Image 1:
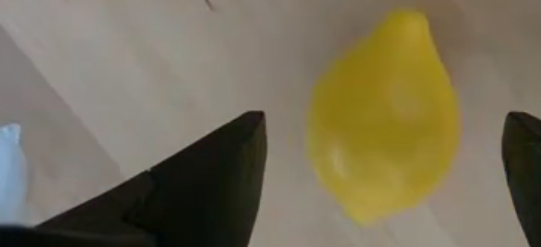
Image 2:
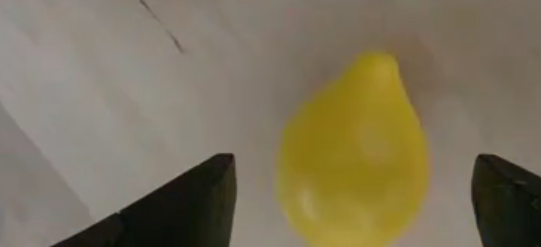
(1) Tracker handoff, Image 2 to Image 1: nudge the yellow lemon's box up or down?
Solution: up
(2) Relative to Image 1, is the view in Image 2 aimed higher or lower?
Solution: higher
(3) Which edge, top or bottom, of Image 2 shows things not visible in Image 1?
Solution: top
